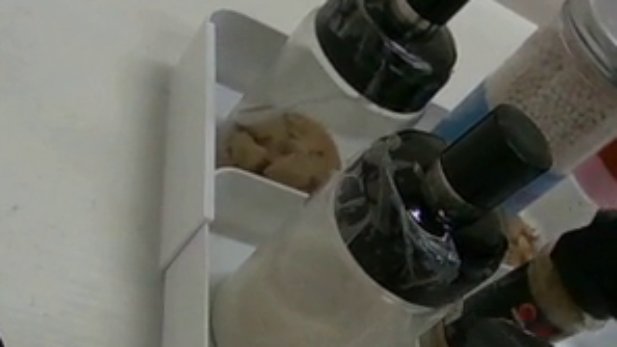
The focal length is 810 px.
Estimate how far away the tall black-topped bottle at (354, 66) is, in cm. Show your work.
Physical size ≈ 6.0 cm
Edge pixels: (302, 24), (417, 116)
Size in pixels = √((417 - 302)² + (116 - 24)²) = 147 px
Depth = focal length × physical size / size in pixels = 810 × 6.0 / 147 = 33.1 cm
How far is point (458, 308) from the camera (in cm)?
35.8
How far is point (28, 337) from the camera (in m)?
0.288
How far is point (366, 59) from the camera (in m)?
0.311
